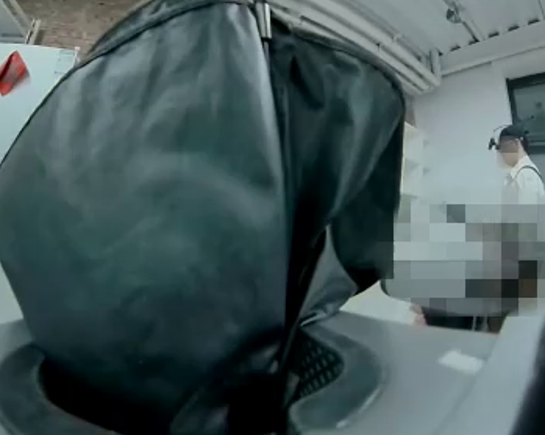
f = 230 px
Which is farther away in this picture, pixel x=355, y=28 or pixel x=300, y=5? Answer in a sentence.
Pixel x=355, y=28 is further.
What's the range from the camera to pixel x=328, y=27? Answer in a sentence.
Its depth is about 5.7 ft.
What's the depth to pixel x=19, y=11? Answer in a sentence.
I'd estimate 1.6 ft.
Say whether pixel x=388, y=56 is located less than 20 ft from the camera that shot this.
Yes
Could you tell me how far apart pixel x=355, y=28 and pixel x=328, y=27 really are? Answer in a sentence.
I'd say 0.9 ft.
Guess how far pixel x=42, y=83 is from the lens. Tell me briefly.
Looks like 1.7 ft.
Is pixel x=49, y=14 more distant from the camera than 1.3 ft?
Yes
